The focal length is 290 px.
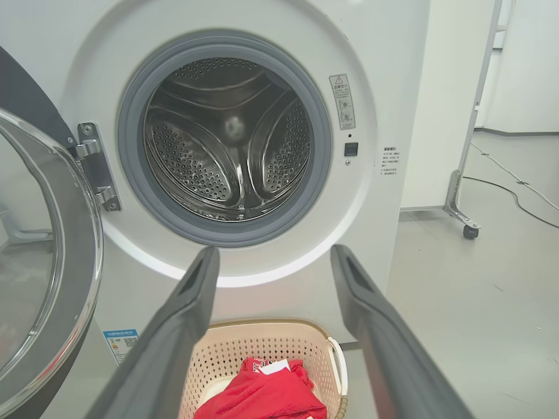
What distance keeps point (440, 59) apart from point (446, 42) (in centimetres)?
5.4

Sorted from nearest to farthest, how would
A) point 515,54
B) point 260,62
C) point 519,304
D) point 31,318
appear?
point 31,318 < point 260,62 < point 519,304 < point 515,54

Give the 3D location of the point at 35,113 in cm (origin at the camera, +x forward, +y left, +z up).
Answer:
(32.4, 29.1, 11.5)

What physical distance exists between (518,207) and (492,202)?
108 mm

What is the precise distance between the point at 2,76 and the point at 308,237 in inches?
18.30

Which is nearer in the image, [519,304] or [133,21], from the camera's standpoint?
[133,21]

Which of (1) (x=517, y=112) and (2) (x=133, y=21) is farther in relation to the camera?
(1) (x=517, y=112)

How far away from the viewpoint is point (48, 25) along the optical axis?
350mm

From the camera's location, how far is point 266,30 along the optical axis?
393mm

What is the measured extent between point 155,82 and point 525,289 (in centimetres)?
110.1

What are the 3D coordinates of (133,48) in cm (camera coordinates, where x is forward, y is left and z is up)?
(38.1, 19.8, 21.9)

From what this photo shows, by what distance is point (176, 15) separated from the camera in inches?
14.62

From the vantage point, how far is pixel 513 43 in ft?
8.533

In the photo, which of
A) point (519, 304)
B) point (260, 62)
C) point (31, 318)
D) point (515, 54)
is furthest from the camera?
point (515, 54)

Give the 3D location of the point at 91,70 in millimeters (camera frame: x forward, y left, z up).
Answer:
(384, 259, 193)

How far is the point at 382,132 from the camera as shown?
45.9 centimetres

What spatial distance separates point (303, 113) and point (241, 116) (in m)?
0.115

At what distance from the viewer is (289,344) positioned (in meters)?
0.568

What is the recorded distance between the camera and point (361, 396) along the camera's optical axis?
619mm

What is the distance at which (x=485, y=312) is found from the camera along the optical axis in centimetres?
76.8

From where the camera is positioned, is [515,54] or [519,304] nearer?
[519,304]

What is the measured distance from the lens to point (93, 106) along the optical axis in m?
0.403

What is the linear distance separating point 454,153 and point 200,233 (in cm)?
112.8
